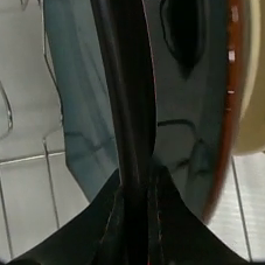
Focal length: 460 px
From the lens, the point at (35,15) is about 0.323 m away.
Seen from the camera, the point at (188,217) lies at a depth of 0.099 m.
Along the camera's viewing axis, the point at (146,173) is 0.122 m out.
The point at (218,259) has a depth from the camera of 0.078 m.
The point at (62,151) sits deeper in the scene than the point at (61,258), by 0.240 m.
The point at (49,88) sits 0.321 m from the camera.
